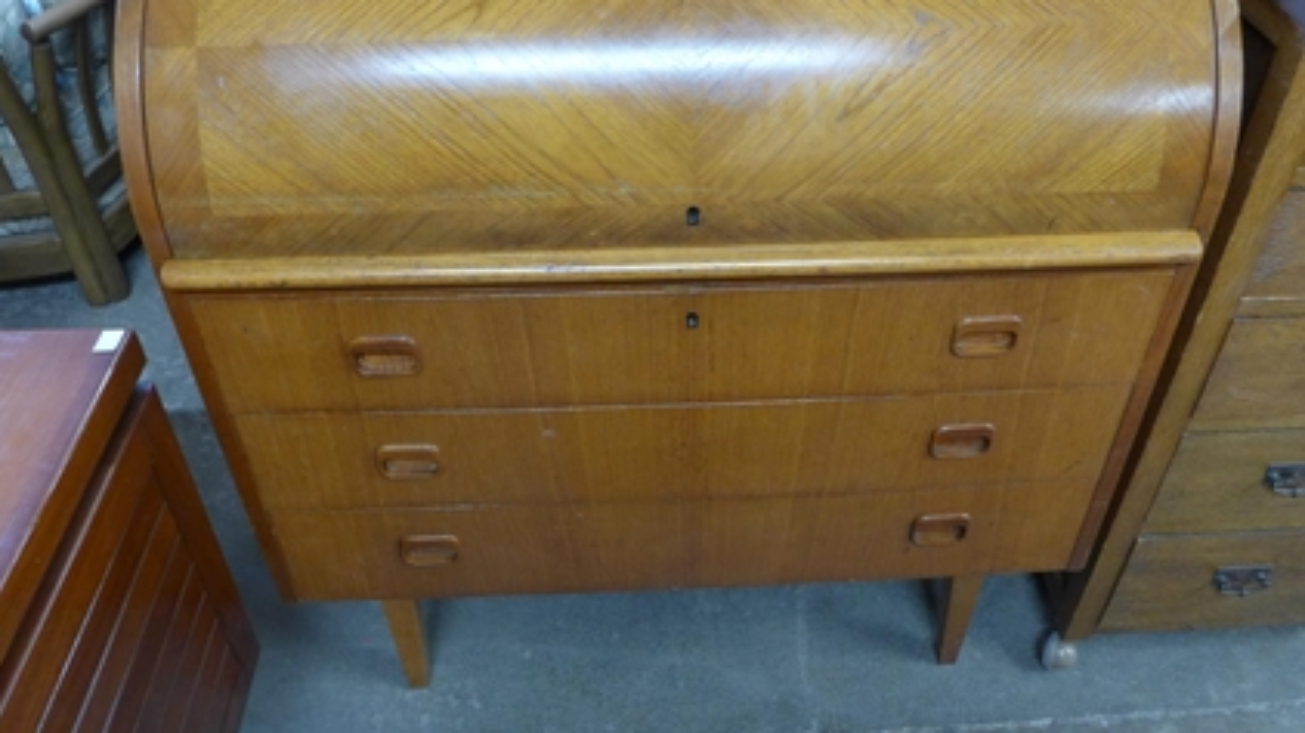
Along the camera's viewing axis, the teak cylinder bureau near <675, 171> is 92.9 cm out.
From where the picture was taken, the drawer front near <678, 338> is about 100.7 cm away.
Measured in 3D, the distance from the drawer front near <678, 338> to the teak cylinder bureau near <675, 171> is 15.6 cm.
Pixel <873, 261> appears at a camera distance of 95.3 cm.
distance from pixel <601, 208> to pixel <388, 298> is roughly 18.8 cm
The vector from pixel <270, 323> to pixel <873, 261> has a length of 48.4 cm.
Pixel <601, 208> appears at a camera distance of 93.6 cm.
